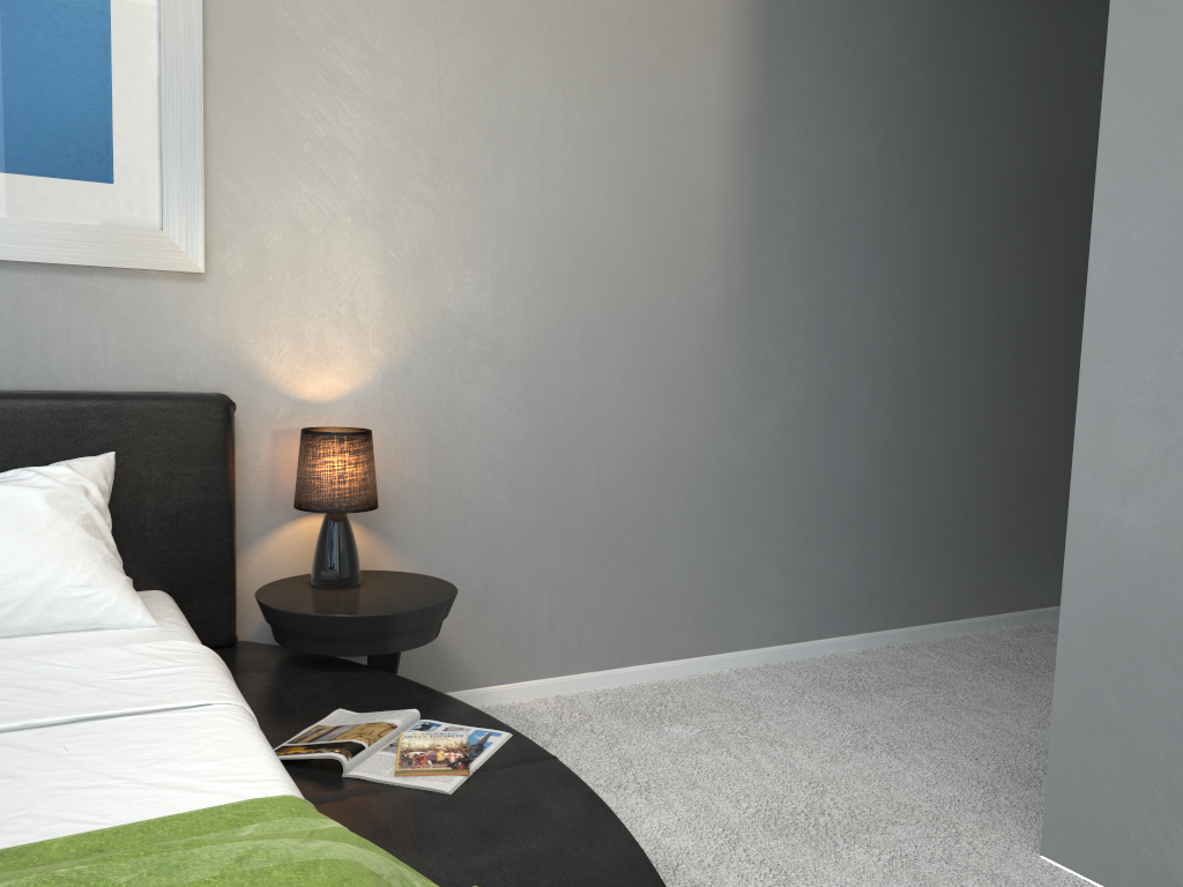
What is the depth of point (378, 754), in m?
1.95
